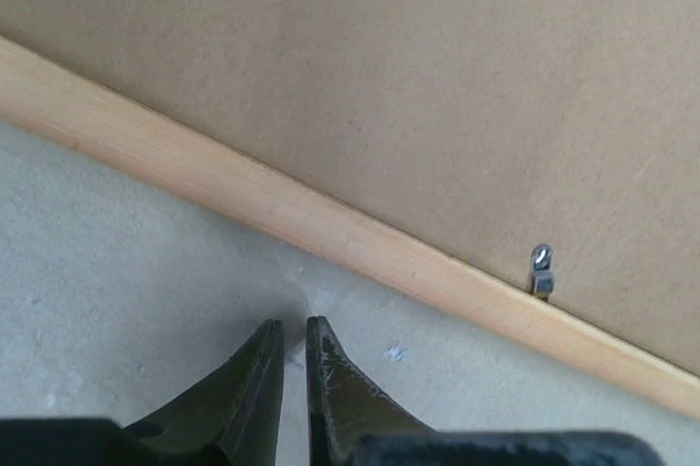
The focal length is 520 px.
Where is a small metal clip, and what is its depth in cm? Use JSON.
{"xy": [540, 273], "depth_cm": 17.5}
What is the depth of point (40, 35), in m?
0.114
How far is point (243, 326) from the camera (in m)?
0.146
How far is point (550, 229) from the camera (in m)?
0.172
